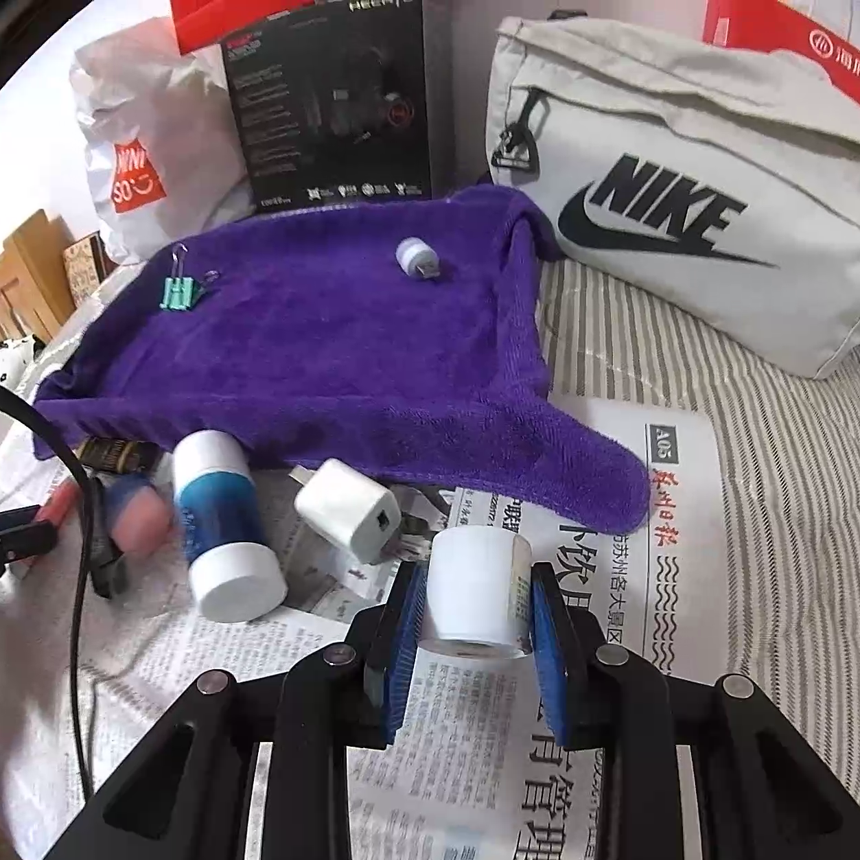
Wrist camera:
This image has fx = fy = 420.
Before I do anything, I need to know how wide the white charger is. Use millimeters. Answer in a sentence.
The width across the white charger works out to 27 mm.
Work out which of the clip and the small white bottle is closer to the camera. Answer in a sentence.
Of the clip and the small white bottle, the one in front from the camera's view is the small white bottle.
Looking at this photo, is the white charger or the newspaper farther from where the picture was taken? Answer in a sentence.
For the white charger versus the newspaper, the deeper object is the white charger.
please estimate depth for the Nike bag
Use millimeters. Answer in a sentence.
The image puts the Nike bag at a depth of 181 mm.
